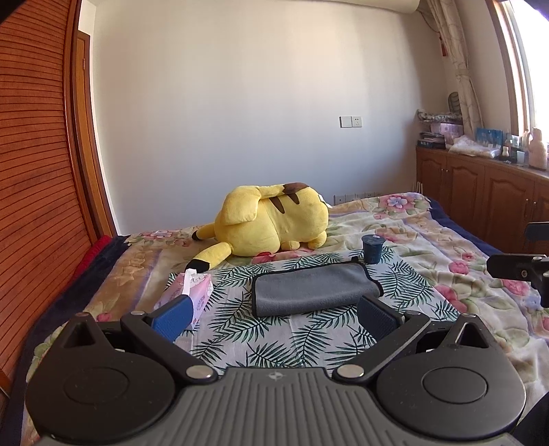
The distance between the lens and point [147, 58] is 4.3 feet.
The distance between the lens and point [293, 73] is 4.9 feet.
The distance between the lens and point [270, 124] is 5.3 feet.
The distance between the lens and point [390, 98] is 5.2 feet.
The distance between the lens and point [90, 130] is 4.5 feet.
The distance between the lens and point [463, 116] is 4.4 feet.
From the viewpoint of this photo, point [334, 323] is 1.6 feet away.
